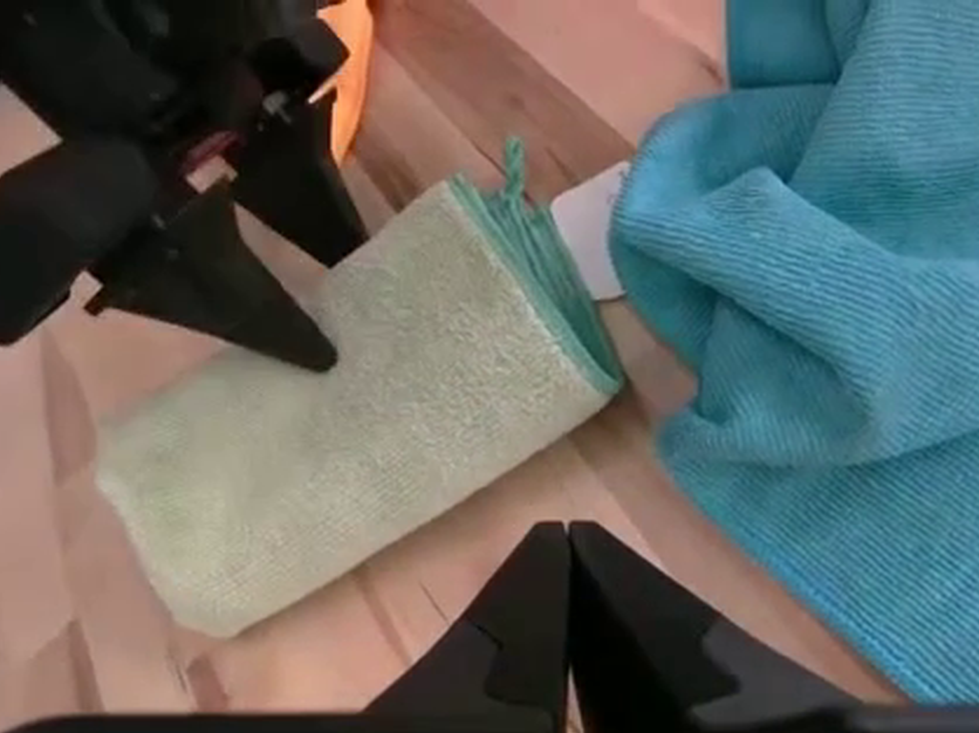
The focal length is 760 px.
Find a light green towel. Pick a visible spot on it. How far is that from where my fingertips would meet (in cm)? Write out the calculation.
Where the fingertips would meet: pixel (575, 556), depth ≈ 10.9 cm
Light green towel: pixel (277, 467), depth ≈ 25.9 cm
Ahead = object depth - fingertip depth = 25.9 - 10.9 = 15.0 cm
Right of the fingertips ≈ -8.7 cm
Down from the fingertips ≈ -0.5 cm
Total distance = sqrt(ahead^2 + right^2 + down^2) = sqrt(15.0^2 + (-8.7)^2 + (-0.5)^2) = 17.3 cm
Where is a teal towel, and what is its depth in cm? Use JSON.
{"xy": [926, 223], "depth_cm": 21.4}
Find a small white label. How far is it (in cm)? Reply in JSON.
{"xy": [584, 207], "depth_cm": 28.8}
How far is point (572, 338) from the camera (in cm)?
23.8
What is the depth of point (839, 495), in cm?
21.7
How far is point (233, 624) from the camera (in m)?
0.28
